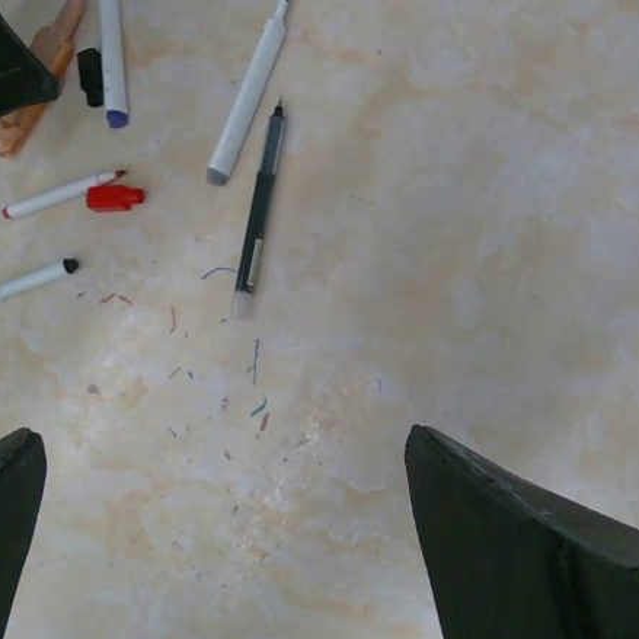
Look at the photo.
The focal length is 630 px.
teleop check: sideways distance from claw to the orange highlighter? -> left: 113 millimetres
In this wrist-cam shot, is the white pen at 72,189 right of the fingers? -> no
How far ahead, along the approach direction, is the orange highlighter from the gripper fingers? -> 325 millimetres
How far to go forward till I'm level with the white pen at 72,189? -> 244 millimetres
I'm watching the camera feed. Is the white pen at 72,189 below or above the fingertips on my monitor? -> above
